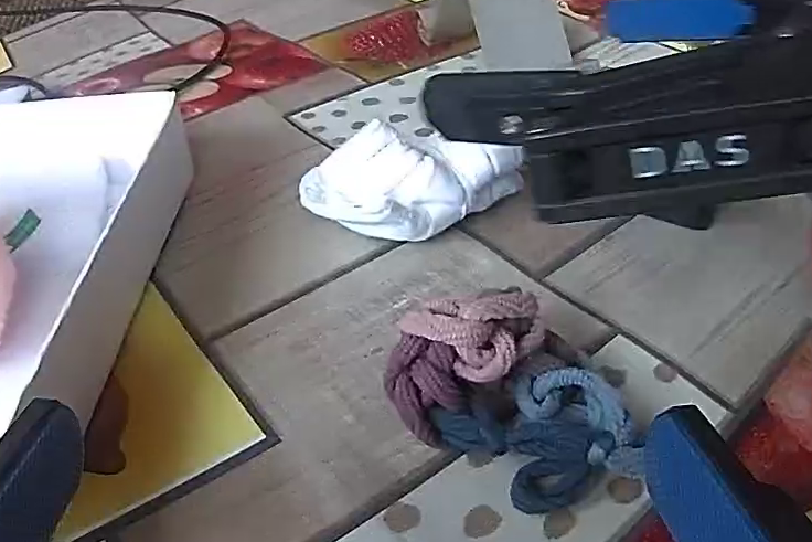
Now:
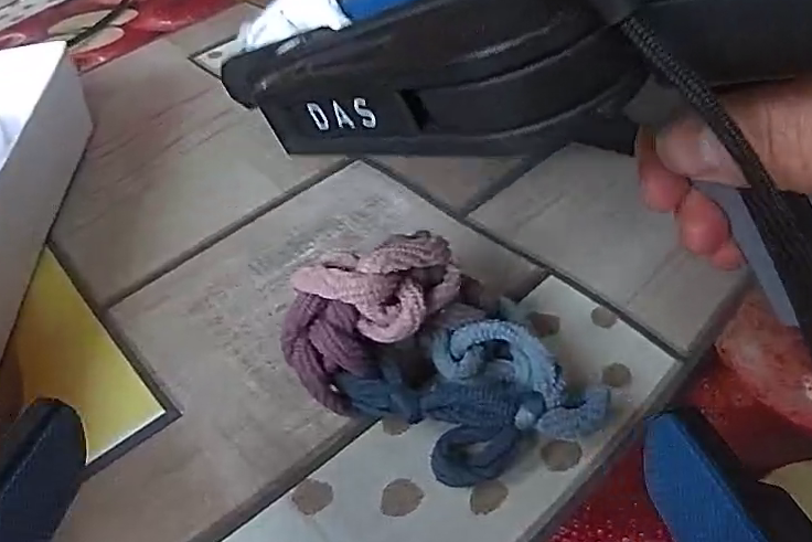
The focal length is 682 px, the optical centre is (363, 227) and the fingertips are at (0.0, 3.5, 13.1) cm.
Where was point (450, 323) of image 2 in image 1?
[533, 370]
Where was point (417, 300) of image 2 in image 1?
[509, 346]
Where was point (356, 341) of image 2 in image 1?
[452, 380]
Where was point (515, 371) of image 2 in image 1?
[588, 414]
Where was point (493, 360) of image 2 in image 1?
[569, 404]
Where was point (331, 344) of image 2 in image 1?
[430, 382]
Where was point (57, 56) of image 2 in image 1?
[169, 104]
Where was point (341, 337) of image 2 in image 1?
[440, 375]
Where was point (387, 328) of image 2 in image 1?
[481, 370]
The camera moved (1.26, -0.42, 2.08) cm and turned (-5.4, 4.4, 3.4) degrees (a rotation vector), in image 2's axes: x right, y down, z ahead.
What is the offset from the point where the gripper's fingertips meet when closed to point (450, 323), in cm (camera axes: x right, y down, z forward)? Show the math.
Match in image 1: (533, 370)
Lens distortion: too large to triangulate
Depth ≈ 15.8 cm
Right of the camera = (x - centre x) · depth / focal length = (450 - 363) · 15.8 / 682 = 2.0 cm
Down from the camera = (y - centre y) · depth / focal length = (323 - 227) · 15.8 / 682 = 2.2 cm
Offset = (right, down, depth) - fingertips = (2.0, 2.2, 15.8) - (0.0, 3.5, 13.1) = (2.0, -1.3, 2.7) cm
Would the fingertips close on that exact spot? no
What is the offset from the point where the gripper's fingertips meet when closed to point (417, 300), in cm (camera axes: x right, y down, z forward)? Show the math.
Match in image 1: (509, 346)
Lens distortion: too large to triangulate
Depth ≈ 14.9 cm
Right of the camera = (x - centre x) · depth / focal length = (417 - 363) · 14.9 / 682 = 1.2 cm
Down from the camera = (y - centre y) · depth / focal length = (300 - 227) · 14.9 / 682 = 1.6 cm
Offset = (right, down, depth) - fingertips = (1.2, 1.6, 14.9) - (0.0, 3.5, 13.1) = (1.2, -1.9, 1.8) cm
Would the fingertips close on that exact spot? no
